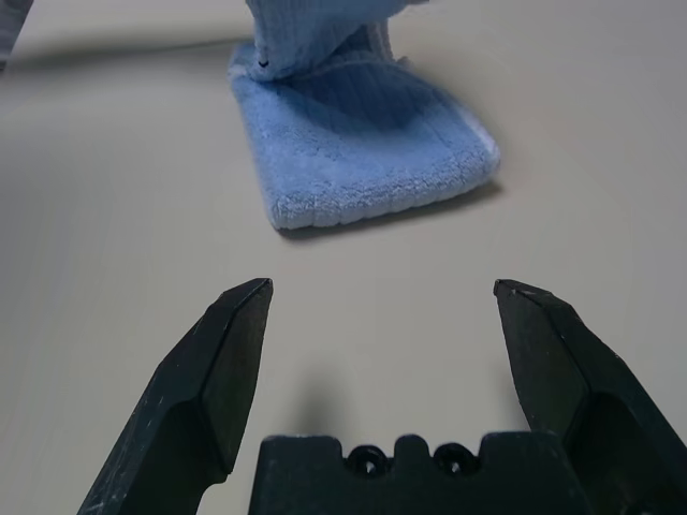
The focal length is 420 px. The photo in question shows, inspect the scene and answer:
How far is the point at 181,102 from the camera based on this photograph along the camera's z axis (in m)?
0.276

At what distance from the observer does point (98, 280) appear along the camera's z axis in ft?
0.613

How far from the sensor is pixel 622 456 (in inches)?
2.79

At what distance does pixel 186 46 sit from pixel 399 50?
6.48 inches

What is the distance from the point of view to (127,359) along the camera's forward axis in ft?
0.537

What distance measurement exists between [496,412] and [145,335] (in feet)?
0.455

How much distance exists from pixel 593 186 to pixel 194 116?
9.32 inches

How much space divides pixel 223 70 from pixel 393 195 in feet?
0.584

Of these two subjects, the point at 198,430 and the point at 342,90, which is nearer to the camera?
the point at 198,430

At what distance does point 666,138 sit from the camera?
0.834 feet

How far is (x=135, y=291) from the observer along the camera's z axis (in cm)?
18.4

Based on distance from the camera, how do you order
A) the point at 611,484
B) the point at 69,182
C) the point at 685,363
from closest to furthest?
the point at 611,484 < the point at 685,363 < the point at 69,182

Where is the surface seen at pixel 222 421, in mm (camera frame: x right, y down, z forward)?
(-23, 32, 84)

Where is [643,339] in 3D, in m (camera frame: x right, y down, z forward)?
(0.125, 0.033, 0.170)

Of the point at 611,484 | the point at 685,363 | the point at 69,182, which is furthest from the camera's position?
the point at 69,182

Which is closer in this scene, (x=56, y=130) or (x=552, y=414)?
(x=552, y=414)

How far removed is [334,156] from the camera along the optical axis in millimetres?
225

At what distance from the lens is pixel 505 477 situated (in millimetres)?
58

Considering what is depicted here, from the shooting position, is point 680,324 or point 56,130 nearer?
point 680,324

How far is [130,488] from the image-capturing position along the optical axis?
61 mm

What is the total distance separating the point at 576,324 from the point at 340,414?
9.0cm

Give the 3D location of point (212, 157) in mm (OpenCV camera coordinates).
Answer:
(-72, -58, 241)

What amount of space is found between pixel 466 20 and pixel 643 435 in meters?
0.371
